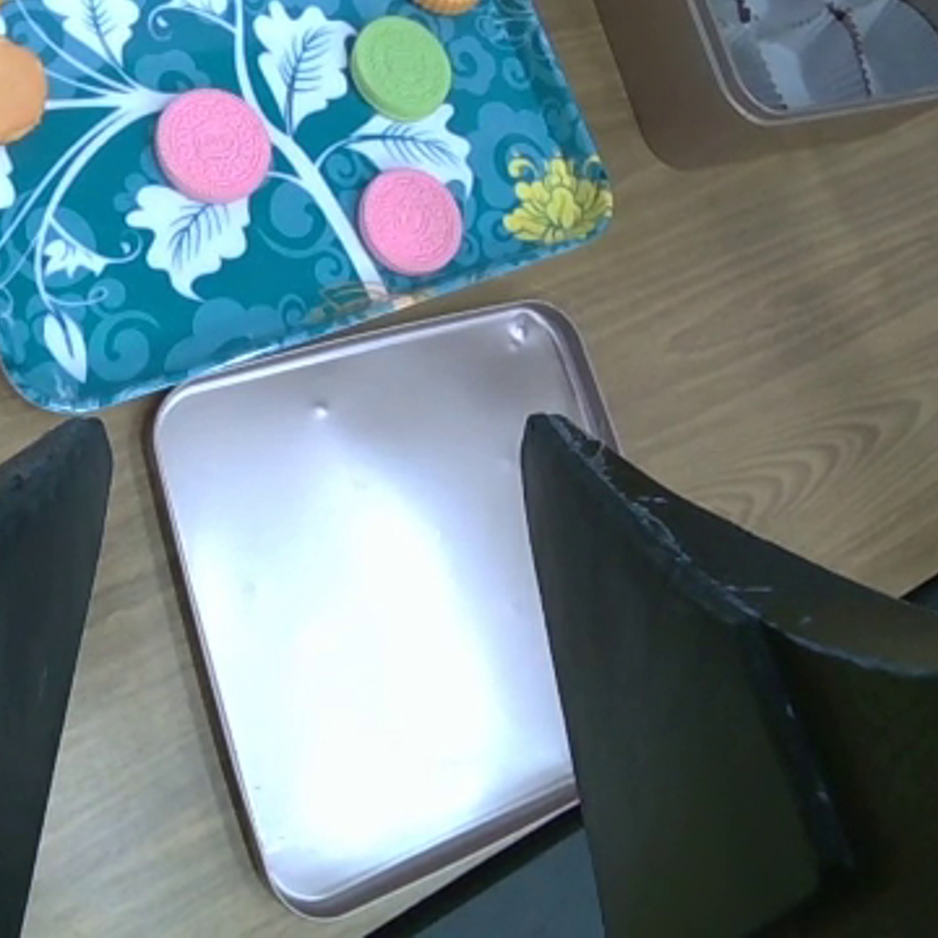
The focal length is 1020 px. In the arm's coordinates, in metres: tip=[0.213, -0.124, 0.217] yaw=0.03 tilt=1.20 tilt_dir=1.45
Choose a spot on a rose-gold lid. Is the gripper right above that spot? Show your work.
Rose-gold lid: at (368, 629)
Spot straight below the gripper: (94, 546)
Offset right in the picture: about 0.099 m
Offset up in the picture: about -0.027 m
Picture right, in the arm's axes = (cos(yaw), sin(yaw)) = (cos(0.03), sin(0.03)) = (1.000, 0.030)
Picture up, in the arm's axes = (-sin(yaw), cos(yaw)) = (-0.030, 1.000)
Move = offset right * picture right + offset up * picture up = 0.099 * (1.000, 0.030) + (-0.027) * (-0.030, 1.000) = (0.100, -0.024) m
New position = tip + move = (0.213, -0.124) + (0.100, -0.024) = (0.313, -0.148) m
Length of the move = sqrt(0.100^2 + (-0.024)^2) = 0.103 m
Lined up (within 0.02 m)? 0.103 >= 0.02, so no
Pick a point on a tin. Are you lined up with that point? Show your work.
Tin: at (655, 53)
Spot straight below the gripper: (94, 546)
Offset right in the picture: about 0.236 m
Offset up in the picture: about 0.220 m
Picture right, in the arm's axes = (cos(yaw), sin(yaw)) = (cos(0.03), sin(0.03)) = (1.000, 0.030)
Picture up, in the arm's axes = (-sin(yaw), cos(yaw)) = (-0.030, 1.000)
Move = offset right * picture right + offset up * picture up = 0.236 * (1.000, 0.030) + 0.220 * (-0.030, 1.000) = (0.229, 0.227) m
New position = tip + move = (0.213, -0.124) + (0.229, 0.227) = (0.442, 0.103) m
Length of the move = sqrt(0.229^2 + 0.227^2) = 0.322 m
Lined up (within 0.02 m)? 0.322 >= 0.02, so no
